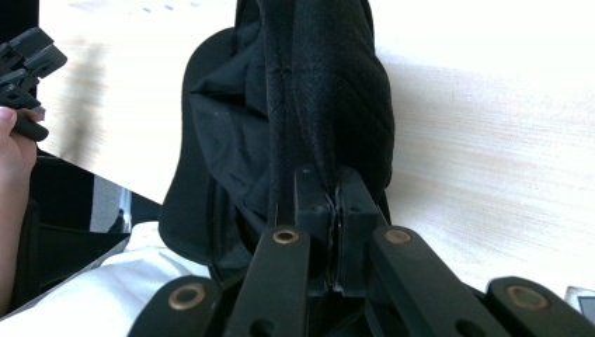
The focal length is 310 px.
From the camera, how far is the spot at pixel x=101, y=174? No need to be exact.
46 centimetres
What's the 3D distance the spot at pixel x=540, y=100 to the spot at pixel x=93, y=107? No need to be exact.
54 centimetres
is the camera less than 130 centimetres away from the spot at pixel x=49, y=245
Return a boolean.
True
